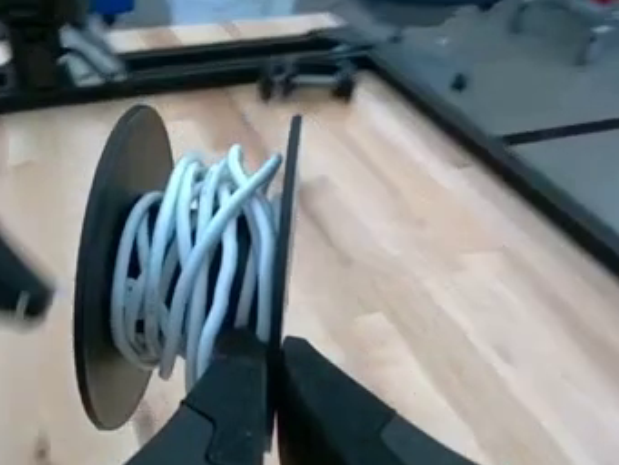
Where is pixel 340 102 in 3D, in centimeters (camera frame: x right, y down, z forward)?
(2.9, -13.5, 63.4)

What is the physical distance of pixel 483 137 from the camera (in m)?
0.58

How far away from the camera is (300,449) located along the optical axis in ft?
0.27

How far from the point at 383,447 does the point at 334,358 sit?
1.000 ft

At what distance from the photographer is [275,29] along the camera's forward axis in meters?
0.76

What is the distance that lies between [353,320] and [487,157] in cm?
24.9

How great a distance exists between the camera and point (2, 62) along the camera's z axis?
0.62 metres

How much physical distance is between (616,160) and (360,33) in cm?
176.1

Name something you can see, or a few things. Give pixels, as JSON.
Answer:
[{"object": "white cord", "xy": [198, 273]}]

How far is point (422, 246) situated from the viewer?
465 mm

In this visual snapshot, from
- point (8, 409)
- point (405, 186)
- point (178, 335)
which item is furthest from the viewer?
point (405, 186)

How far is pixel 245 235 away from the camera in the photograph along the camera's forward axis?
12.1cm

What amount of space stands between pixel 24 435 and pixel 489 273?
331 millimetres

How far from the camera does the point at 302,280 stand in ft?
1.36

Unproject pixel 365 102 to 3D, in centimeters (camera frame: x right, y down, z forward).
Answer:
(5.6, -13.5, 64.0)

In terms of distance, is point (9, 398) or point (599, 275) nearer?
point (9, 398)

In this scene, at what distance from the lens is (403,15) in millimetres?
2090

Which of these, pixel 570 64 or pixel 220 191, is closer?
pixel 220 191
